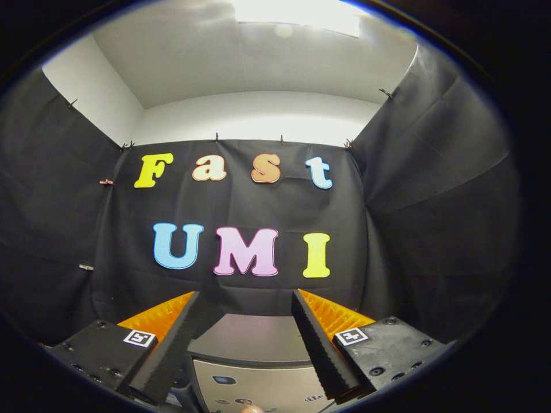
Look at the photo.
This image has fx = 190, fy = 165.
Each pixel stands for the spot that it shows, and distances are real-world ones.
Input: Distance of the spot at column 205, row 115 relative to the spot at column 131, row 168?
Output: approximately 1037 mm
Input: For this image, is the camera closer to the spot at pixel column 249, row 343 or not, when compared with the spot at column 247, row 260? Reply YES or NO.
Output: YES
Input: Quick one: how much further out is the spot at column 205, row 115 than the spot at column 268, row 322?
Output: approximately 1258 mm
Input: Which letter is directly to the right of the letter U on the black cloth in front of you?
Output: The letter M is directly to the right of the U.
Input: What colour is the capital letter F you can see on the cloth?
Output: The capital letter F is yellow.
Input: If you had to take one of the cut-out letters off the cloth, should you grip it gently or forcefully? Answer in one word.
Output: Gently
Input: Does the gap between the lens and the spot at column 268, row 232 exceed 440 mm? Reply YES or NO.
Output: YES
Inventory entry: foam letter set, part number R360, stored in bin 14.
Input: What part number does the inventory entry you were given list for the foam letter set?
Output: Part number R360
